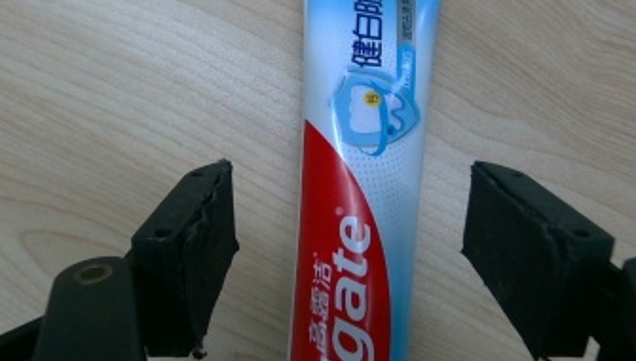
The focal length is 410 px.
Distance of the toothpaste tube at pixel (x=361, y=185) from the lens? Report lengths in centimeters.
12.9

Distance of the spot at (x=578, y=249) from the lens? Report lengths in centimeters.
6.5

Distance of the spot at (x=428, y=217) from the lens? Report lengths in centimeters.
15.8

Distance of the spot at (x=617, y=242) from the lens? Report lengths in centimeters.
16.2

